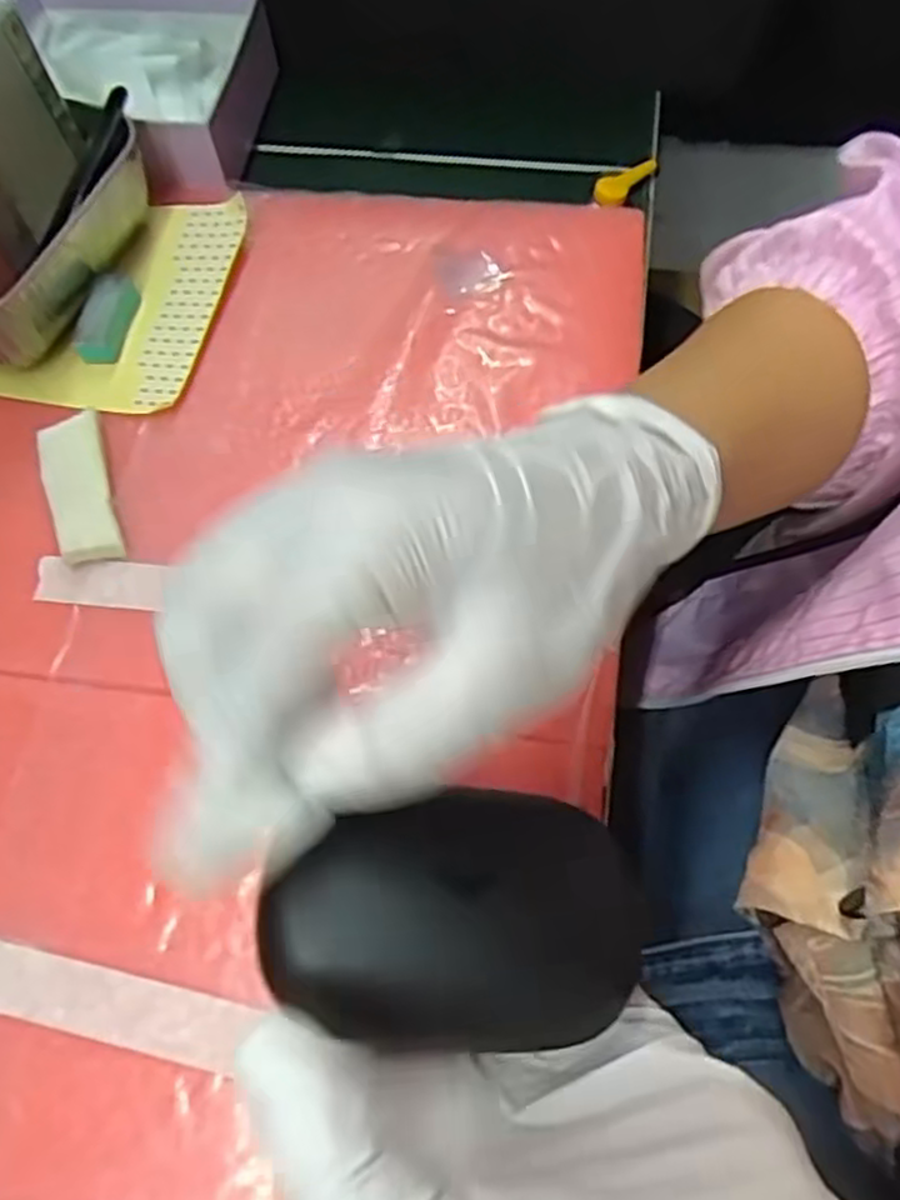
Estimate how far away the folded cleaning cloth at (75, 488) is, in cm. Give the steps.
Edge pixels: (64, 420), (92, 562)
Actual size ≈ 5.8 cm
Size in the image = √((92 - 64)² + (562 - 420)²) = 145 px
Focal length ≈ 850 px
Depth = focal length × actual size / size in the image = 850 × 5.8 / 145 = 34.0 cm
